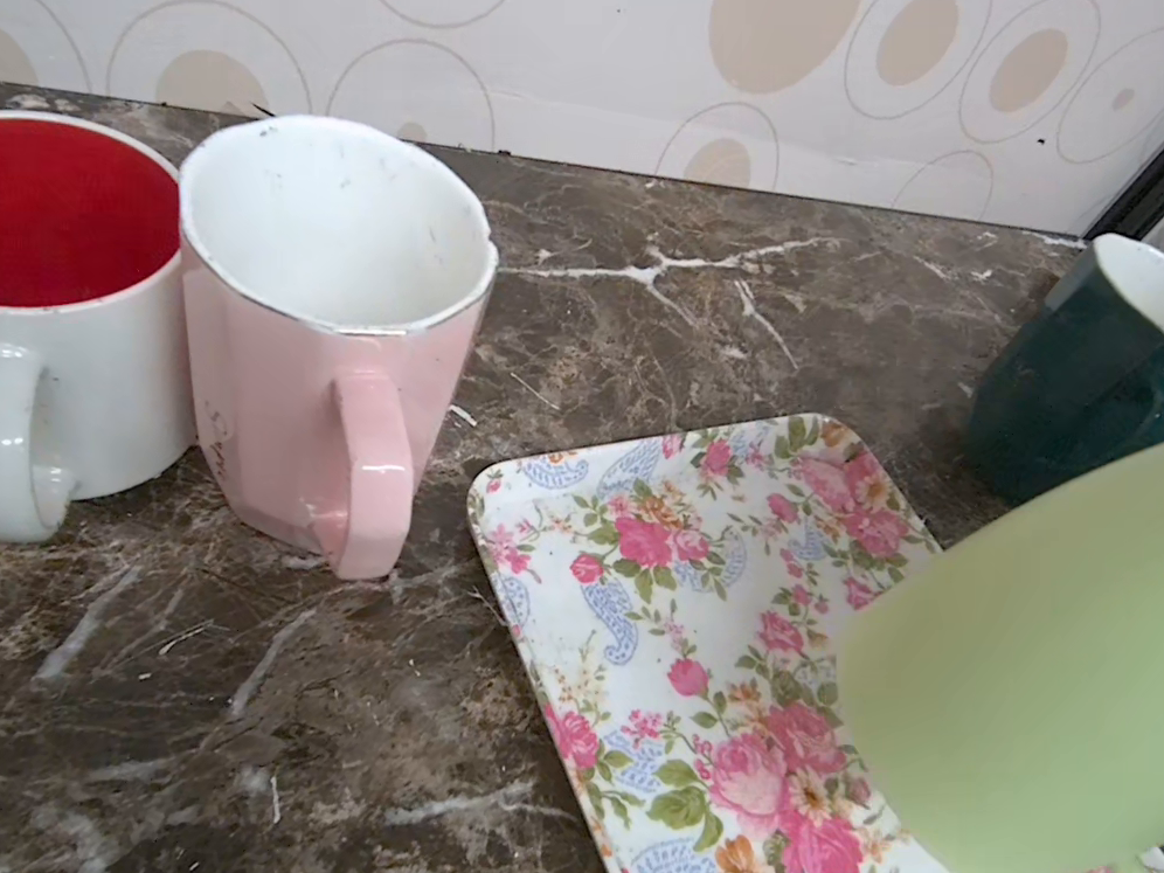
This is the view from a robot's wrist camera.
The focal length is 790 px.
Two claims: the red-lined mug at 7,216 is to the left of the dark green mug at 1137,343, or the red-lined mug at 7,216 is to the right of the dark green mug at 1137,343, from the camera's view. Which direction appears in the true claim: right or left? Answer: Left
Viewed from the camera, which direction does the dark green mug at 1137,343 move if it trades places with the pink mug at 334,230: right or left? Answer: Left
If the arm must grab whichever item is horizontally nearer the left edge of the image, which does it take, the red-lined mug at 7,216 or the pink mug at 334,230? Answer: The red-lined mug
